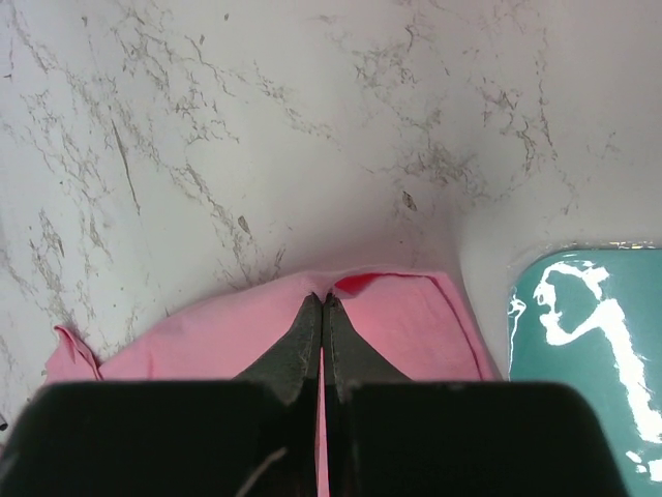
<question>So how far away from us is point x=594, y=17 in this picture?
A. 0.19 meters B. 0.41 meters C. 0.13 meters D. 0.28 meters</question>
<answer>A. 0.19 meters</answer>
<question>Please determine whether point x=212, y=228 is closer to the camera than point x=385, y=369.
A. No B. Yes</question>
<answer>A. No</answer>
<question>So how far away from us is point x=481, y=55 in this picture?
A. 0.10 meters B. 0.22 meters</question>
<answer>B. 0.22 meters</answer>
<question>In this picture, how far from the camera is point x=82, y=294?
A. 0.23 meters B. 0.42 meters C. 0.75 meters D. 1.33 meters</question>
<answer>B. 0.42 meters</answer>
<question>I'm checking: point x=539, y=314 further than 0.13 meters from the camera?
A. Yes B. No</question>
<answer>A. Yes</answer>
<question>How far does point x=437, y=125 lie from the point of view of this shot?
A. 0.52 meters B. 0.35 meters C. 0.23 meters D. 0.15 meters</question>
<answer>C. 0.23 meters</answer>
